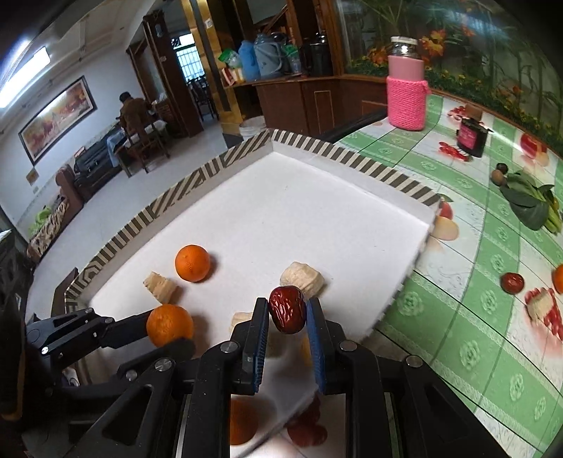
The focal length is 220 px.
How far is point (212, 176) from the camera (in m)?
0.232
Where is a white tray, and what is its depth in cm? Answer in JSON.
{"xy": [282, 204], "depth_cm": 21.3}
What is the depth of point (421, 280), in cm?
14.7
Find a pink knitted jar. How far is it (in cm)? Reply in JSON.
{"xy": [405, 96], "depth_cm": 26.1}
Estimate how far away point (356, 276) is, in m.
0.156
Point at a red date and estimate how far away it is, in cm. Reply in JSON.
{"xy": [286, 304], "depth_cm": 11.4}
